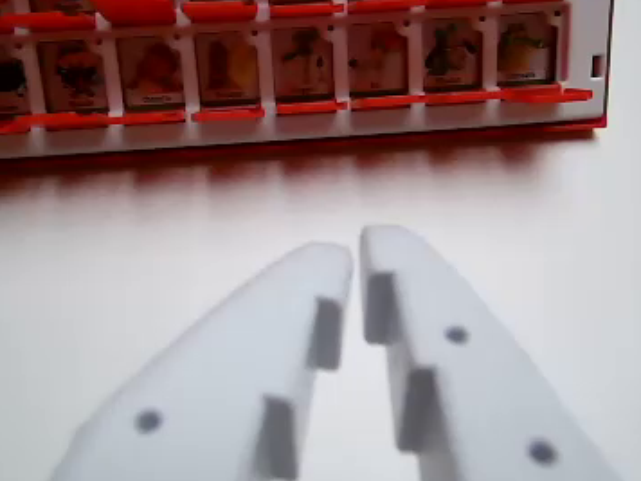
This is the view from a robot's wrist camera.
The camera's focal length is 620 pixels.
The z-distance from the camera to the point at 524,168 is 0.267 m.
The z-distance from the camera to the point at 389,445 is 0.210 m.
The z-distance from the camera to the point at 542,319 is 0.234 m.
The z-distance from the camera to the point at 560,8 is 0.252 m.
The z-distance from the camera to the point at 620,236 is 0.252 m.
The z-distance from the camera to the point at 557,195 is 0.261 m.
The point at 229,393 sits 0.070 m from the camera.
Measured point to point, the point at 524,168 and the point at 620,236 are 0.045 m apart.
